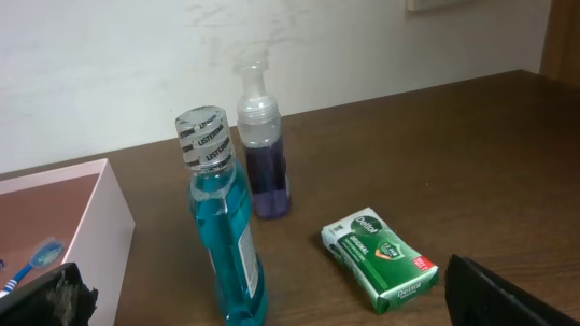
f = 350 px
If the photo were read like a map with north at the top, which of the mouthwash bottle seen at column 217, row 192 or the blue toothbrush seen at column 48, row 253 would be further south? The blue toothbrush
Suppose the blue toothbrush seen at column 48, row 253 leans over sideways onto the mouthwash bottle seen at column 217, row 192. Which side of the blue toothbrush seen at column 48, row 253 should be propped, left or right, camera's view? Right
Project the centers of the mouthwash bottle seen at column 217, row 192 and the blue toothbrush seen at column 48, row 253 onto the image's horizontal axis. Which end of the resulting interval, left or right, comes from the mouthwash bottle seen at column 217, row 192? Right
Suppose scene points in front of the lens get negative z values. Which object's z is the maximum of the two, the mouthwash bottle seen at column 217, row 192 or the blue toothbrush seen at column 48, row 253? The mouthwash bottle
